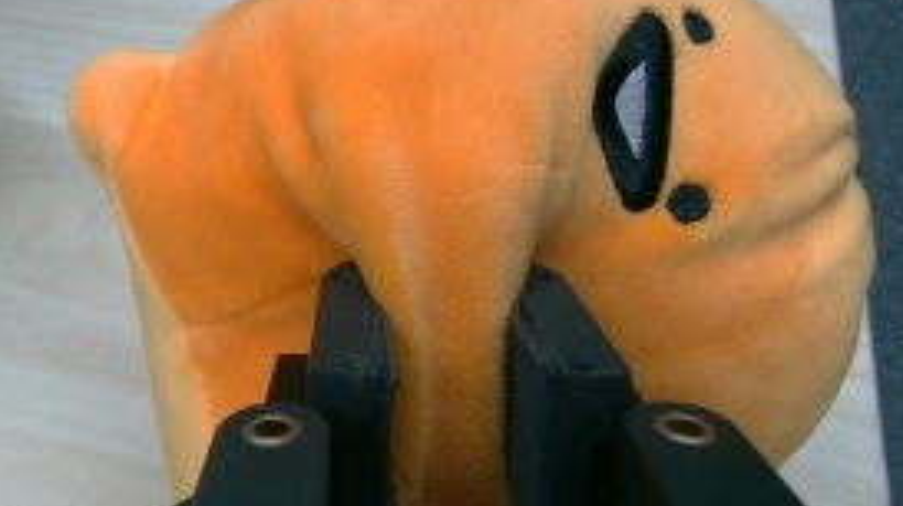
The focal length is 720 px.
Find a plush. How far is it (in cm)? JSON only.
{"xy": [494, 97], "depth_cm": 8.3}
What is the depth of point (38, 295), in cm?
20.8
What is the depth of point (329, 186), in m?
0.091
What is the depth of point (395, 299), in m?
0.087
